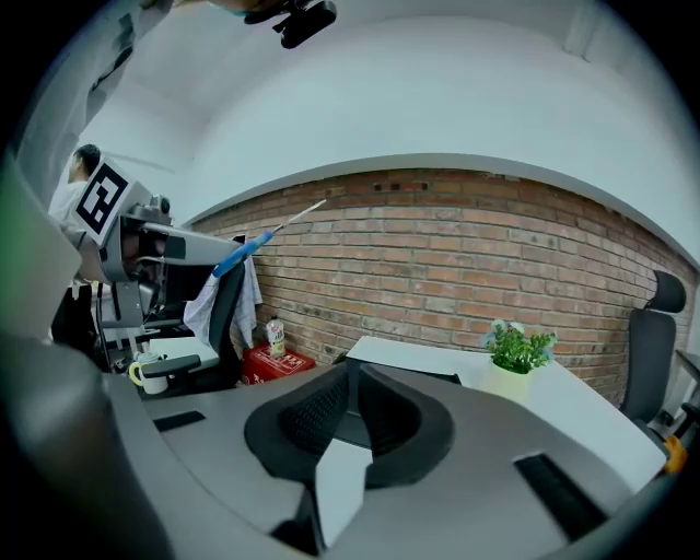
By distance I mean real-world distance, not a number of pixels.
As the crow flies, point [401, 336] to point [364, 131] is 852 millimeters.
In this image, the depth of point [401, 336] is roughly 652 millimeters.
From where the picture was taken, point [258, 197] is about 999 millimeters away.
The depth of point [459, 292] is 561 millimeters.
